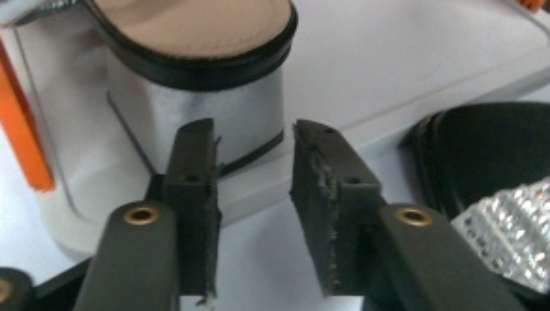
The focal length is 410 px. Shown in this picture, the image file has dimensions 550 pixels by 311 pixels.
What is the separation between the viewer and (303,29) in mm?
191

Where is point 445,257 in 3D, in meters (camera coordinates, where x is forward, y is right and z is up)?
(0.066, 0.026, -0.016)

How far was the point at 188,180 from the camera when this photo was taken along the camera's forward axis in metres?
0.078

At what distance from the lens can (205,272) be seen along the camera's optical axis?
8.0cm

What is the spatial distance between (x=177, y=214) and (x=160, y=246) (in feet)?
0.040

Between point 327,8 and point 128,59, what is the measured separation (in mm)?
129

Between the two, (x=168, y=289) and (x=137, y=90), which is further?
(x=137, y=90)

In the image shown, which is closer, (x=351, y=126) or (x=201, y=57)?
(x=201, y=57)

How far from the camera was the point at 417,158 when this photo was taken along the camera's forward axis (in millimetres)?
153

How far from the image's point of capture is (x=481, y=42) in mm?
197

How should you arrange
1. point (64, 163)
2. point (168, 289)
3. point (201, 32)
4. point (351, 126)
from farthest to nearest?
point (351, 126) → point (64, 163) → point (201, 32) → point (168, 289)

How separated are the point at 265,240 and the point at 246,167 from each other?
0.083 feet

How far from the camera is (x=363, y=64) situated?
18.0cm

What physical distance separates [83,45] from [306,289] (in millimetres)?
134

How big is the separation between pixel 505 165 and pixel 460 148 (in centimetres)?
1.4

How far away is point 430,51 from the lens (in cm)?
18.9

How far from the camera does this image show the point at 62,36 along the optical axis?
6.62 inches

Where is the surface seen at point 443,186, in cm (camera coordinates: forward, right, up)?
(13.8, 5.4, -1.0)

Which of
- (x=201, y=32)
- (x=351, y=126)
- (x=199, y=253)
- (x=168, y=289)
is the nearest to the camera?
(x=168, y=289)

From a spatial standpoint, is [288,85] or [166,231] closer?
[166,231]

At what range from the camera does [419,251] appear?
2.65 inches

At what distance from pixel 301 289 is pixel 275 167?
0.133ft

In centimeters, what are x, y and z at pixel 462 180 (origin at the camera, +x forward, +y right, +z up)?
(13.7, 5.9, -0.8)
